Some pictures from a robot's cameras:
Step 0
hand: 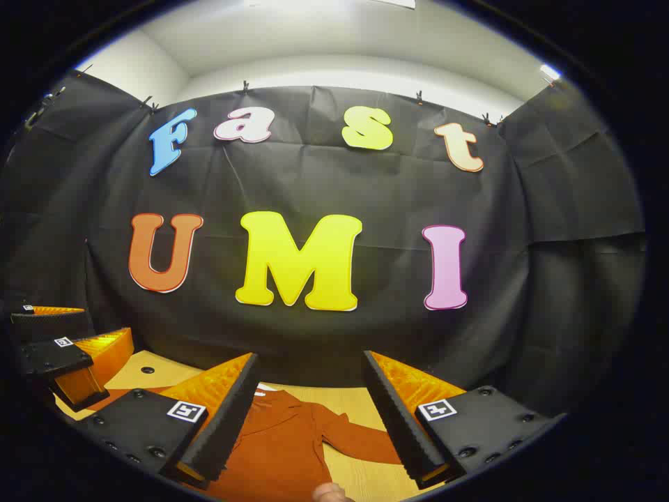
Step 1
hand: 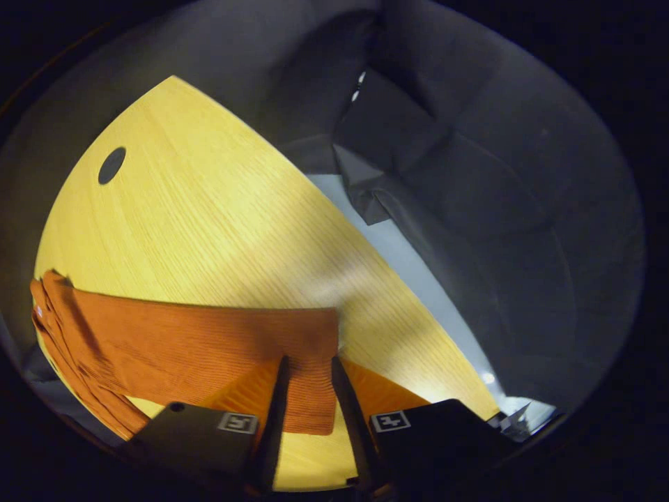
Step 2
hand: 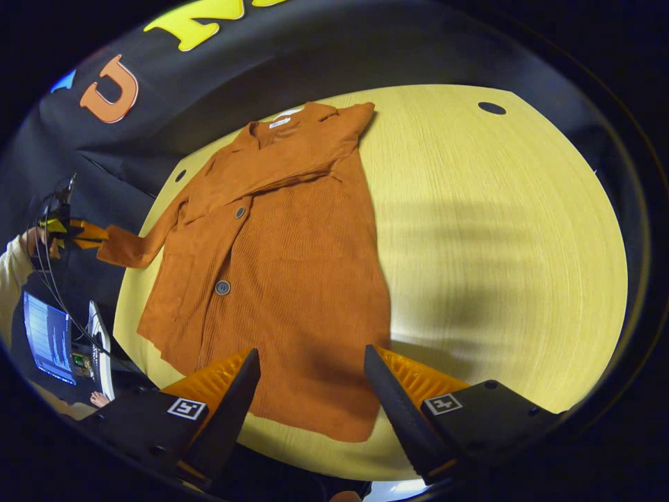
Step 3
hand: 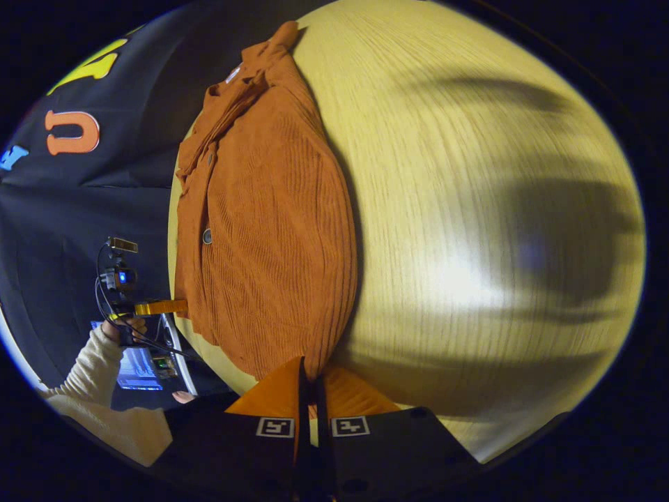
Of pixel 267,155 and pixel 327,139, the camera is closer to pixel 327,139.
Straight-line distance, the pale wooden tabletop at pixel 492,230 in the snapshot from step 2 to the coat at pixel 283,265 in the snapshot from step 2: 22.9 cm.
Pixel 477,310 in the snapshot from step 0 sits 64.6 cm from the camera.
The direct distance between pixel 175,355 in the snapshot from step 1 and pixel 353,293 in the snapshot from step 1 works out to 14.4 cm.
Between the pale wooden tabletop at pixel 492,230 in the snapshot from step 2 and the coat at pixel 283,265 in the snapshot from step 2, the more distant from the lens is the coat.
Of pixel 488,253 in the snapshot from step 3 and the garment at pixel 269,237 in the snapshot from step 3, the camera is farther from the garment at pixel 269,237 in the snapshot from step 3.
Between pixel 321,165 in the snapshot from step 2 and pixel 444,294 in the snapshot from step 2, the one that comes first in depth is pixel 444,294 in the snapshot from step 2.
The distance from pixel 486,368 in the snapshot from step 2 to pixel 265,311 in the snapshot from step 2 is 23.0 cm.
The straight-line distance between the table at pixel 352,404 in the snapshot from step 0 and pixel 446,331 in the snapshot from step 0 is 40.1 cm.
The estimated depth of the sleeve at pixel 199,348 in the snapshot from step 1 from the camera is 12.3 cm.
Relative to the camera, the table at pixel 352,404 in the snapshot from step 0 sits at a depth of 52.0 cm.
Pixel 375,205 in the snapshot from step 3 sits 11.1 cm from the camera.
